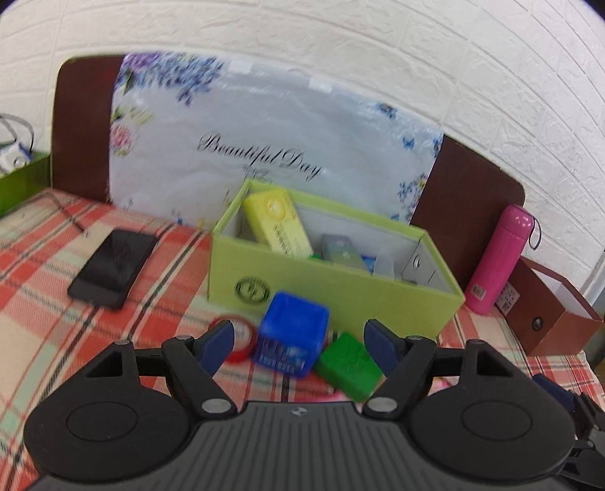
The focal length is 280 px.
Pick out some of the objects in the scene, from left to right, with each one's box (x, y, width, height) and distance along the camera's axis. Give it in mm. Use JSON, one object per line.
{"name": "black smartphone", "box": [68, 229, 90, 81], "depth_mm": 261}
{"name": "white floral sheet", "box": [110, 52, 333, 177], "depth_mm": 342}
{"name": "light green box", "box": [208, 180, 256, 159], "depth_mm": 268}
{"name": "red round object", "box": [208, 315, 49, 48], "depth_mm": 254}
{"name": "yellow box", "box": [242, 188, 71, 69], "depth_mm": 343}
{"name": "blue cube", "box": [253, 292, 76, 85], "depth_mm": 224}
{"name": "green block", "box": [313, 333, 69, 68], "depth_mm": 252}
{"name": "pink bottle", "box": [465, 205, 70, 110], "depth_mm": 352}

